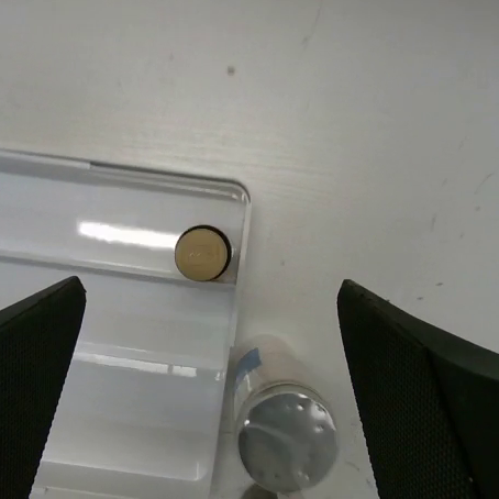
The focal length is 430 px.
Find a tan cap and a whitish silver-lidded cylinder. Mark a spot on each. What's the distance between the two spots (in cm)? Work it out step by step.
Tan cap: at (201, 252), depth ≈ 21.9 cm
Whitish silver-lidded cylinder: at (285, 424), depth ≈ 22.8 cm
Gap across the image ≈ 10.2 cm
Depth gap = 22.8 − 21.9 = 0.9 cm
Distance = √(gap across the image² + depth gap²) = √(10.2² + 0.9²) = 10.2 cm
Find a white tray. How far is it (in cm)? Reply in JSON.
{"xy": [11, 223], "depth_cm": 36.8}
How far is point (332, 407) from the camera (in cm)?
37.7
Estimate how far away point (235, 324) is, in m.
0.37
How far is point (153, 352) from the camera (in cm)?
37.2
